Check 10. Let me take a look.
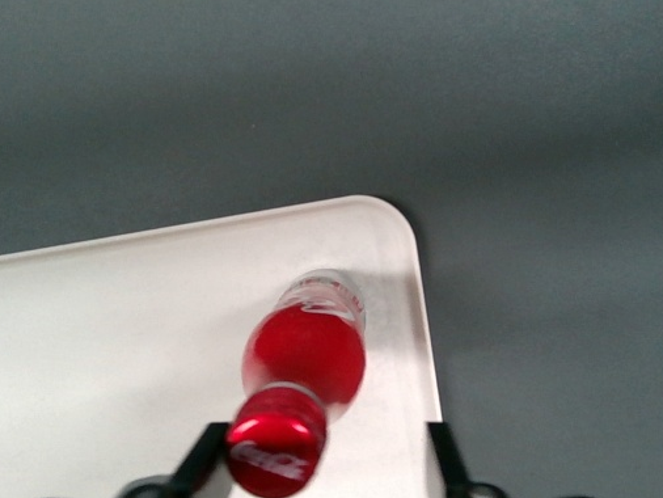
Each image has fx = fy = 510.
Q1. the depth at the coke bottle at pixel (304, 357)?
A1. 17.5 cm

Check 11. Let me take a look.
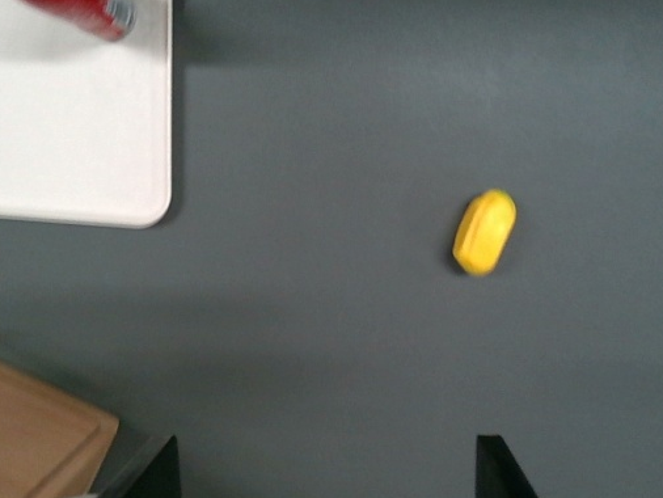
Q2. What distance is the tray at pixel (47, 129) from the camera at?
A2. 50.2 cm

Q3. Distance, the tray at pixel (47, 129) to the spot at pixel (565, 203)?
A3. 51.5 cm

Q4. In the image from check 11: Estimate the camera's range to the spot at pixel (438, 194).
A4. 50.4 cm

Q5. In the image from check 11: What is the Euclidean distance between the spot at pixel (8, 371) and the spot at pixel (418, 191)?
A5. 47.0 cm

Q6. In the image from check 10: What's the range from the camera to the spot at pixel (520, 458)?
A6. 32.1 cm

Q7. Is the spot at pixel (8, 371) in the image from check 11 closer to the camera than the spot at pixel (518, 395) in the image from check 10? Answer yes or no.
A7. no

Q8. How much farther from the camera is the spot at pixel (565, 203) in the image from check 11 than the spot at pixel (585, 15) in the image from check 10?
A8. 20.5 cm

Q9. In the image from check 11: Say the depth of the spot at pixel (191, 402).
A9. 54.8 cm

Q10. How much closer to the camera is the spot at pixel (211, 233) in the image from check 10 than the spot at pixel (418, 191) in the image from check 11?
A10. 18.7 cm

